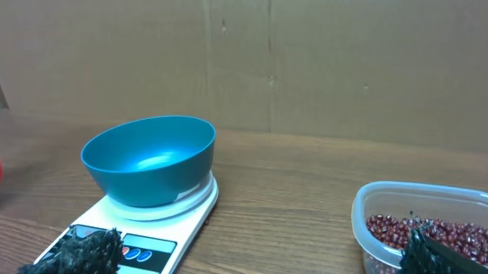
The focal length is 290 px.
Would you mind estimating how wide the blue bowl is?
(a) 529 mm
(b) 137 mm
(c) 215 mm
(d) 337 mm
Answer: (b) 137 mm
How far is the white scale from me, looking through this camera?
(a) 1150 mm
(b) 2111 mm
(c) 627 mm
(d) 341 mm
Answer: (d) 341 mm
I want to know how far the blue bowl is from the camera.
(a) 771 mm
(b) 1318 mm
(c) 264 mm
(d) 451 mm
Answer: (d) 451 mm
